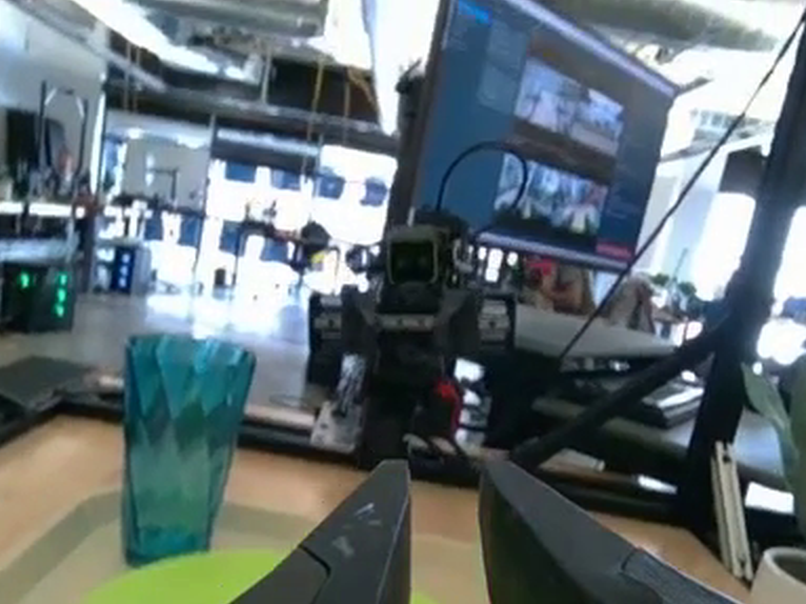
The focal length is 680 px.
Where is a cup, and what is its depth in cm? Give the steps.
Location: (190, 375)
Edges: (125, 449), (233, 451)
Apparent size = √((233 - 125)² + (451 - 449)²) = 108 px
Actual size ≈ 7.4 cm
Distance = focal length × actual size / apparent size = 680 × 7.4 / 108 = 46.6 cm
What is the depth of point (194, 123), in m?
5.500
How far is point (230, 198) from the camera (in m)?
5.390
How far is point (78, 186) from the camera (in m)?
5.013
